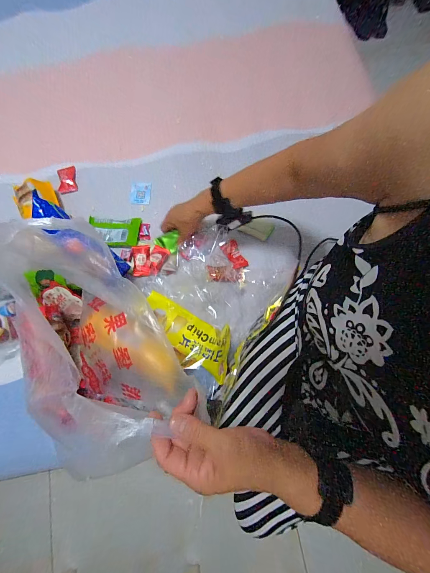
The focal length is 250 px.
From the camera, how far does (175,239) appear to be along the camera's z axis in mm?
581

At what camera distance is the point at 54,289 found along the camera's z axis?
1.601 ft

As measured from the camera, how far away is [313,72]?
0.85 m

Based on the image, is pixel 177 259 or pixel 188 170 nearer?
pixel 177 259

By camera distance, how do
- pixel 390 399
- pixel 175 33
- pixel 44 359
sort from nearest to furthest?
1. pixel 390 399
2. pixel 44 359
3. pixel 175 33

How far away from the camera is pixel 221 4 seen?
0.85 meters

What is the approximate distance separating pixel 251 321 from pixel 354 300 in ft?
0.98

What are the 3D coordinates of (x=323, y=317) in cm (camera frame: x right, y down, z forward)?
(12.8, 3.7, 29.8)

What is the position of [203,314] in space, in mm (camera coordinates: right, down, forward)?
(-26, 61, 545)

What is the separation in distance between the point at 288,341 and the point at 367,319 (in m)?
0.20

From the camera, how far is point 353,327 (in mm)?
266

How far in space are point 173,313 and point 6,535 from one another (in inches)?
50.91

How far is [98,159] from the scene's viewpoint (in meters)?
0.96

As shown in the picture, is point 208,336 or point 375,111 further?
point 208,336

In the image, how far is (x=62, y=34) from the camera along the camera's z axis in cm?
85.3

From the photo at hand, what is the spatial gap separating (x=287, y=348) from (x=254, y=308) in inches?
5.13

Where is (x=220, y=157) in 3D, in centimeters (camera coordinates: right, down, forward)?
(1.5, -34.5, 67.8)

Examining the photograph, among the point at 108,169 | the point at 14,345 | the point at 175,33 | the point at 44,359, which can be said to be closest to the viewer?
the point at 44,359

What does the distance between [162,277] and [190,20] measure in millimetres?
962

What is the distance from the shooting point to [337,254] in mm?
305

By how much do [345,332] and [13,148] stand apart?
1.14 m

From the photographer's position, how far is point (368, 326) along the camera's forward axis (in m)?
0.25
